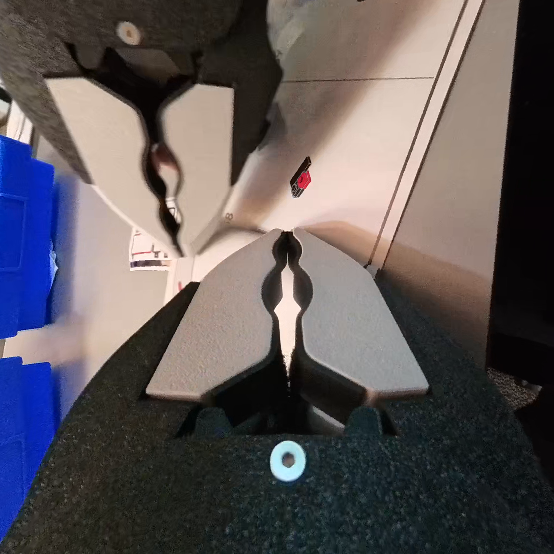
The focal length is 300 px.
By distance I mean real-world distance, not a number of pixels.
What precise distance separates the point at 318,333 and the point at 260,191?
0.105 meters

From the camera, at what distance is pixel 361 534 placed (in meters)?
0.045

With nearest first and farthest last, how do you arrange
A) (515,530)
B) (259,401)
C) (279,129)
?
(515,530) < (259,401) < (279,129)

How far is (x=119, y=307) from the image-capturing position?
9.90 inches

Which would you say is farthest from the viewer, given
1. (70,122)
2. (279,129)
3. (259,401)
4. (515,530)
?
(279,129)

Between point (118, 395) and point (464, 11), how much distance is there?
16.6cm

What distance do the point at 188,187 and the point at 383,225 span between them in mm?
86

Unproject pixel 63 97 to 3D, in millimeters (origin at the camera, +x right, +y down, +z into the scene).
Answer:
(-75, -63, 103)

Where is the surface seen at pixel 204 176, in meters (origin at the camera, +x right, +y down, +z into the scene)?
(-0.031, -0.044, 0.128)

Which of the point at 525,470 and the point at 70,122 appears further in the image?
the point at 70,122

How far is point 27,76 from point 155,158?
0.173ft

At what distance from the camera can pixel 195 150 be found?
0.395 ft

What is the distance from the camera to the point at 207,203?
0.451 feet

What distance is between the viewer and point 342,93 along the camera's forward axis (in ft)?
0.433

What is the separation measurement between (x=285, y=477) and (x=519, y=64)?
0.137 metres

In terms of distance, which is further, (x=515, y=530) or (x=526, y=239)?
(x=526, y=239)

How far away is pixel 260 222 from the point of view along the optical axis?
16.0cm

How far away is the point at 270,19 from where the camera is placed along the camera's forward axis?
0.163 metres

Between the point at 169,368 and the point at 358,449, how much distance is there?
4.4cm

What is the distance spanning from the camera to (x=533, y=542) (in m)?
0.043

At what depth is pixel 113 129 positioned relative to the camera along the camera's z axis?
11.2 cm

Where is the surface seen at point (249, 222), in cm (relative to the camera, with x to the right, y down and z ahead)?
(-1.5, -3.1, 16.5)

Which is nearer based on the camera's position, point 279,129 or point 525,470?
point 525,470
